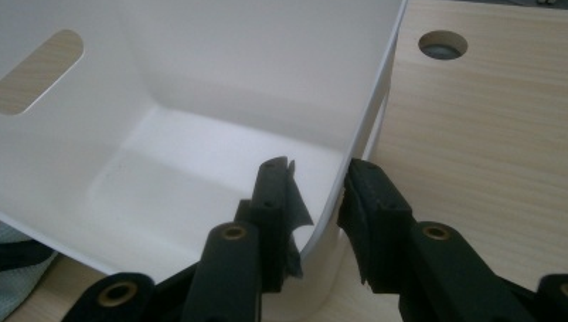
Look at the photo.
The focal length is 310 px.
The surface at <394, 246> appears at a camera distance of 3 inches.
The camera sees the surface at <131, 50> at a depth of 11 inches.
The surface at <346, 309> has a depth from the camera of 8 inches.
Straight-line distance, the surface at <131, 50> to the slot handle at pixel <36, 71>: 9 inches.
